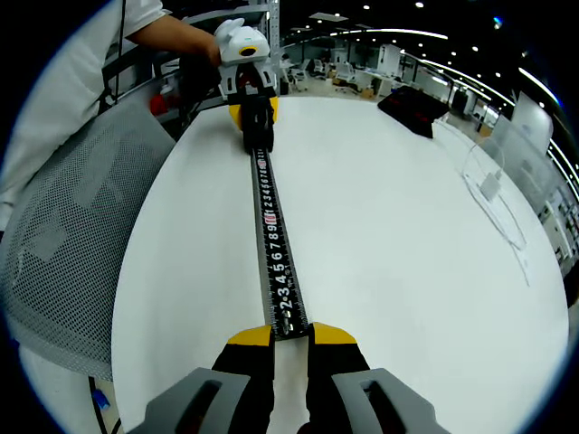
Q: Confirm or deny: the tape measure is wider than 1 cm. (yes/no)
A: Yes.
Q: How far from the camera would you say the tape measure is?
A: Approximately 13.6 cm.
